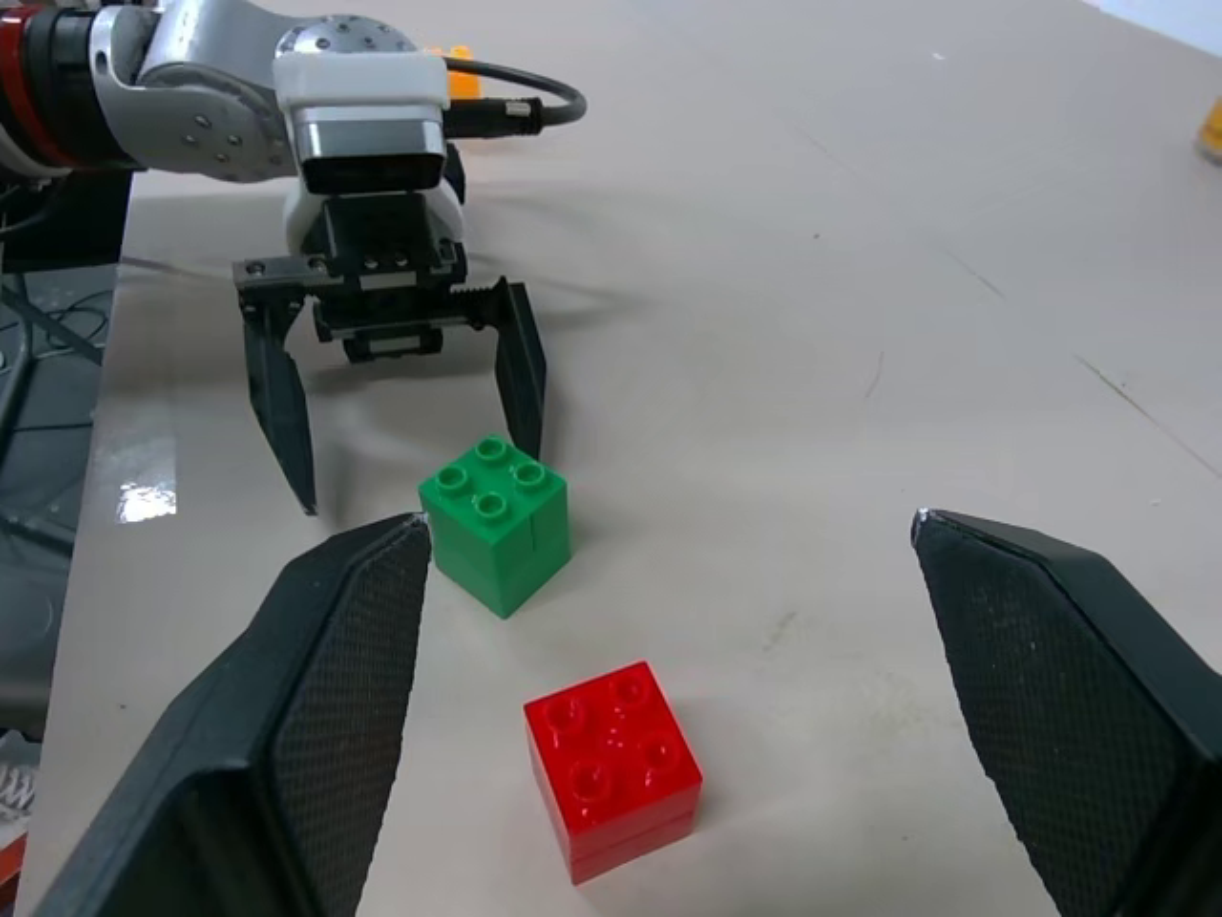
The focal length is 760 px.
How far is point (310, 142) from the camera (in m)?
0.202
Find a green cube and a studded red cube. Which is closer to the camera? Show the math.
Green cube: at (493, 505), depth ≈ 20.4 cm
Studded red cube: at (617, 774), depth ≈ 15.6 cm
Depths: 15.6 < 20.4
Answer: studded red cube
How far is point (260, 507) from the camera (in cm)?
24.6
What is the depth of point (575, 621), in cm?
21.6
